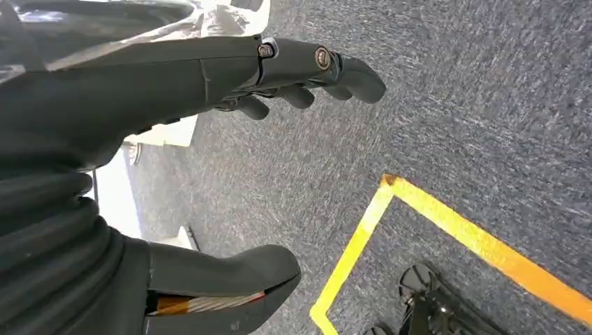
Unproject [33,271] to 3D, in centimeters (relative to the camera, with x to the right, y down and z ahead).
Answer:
(-12.2, 4.7, 13.4)

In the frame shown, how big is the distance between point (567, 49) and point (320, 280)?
65.8 centimetres

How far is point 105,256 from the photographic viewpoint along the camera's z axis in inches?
6.44

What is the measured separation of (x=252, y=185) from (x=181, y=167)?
63.7 centimetres

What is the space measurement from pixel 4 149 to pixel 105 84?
0.05 m

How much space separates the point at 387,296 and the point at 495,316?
20.0 centimetres

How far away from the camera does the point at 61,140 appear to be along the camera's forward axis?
0.483 feet

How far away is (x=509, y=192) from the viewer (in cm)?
47.4

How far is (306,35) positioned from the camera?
0.87 metres

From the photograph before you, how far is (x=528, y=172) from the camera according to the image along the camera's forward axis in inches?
18.00

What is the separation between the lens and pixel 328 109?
778 mm

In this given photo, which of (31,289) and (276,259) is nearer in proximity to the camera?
(31,289)

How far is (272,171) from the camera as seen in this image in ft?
3.07

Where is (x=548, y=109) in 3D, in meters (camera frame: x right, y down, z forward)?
(0.371, -0.090, 0.443)

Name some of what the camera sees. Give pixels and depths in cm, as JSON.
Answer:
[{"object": "carpet", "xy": [453, 126], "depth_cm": 54.8}, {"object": "grey ribbed cover", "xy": [49, 237], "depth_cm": 14.2}]

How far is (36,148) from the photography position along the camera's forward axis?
140mm

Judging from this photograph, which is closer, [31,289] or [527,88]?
[31,289]

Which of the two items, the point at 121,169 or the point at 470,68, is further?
the point at 121,169
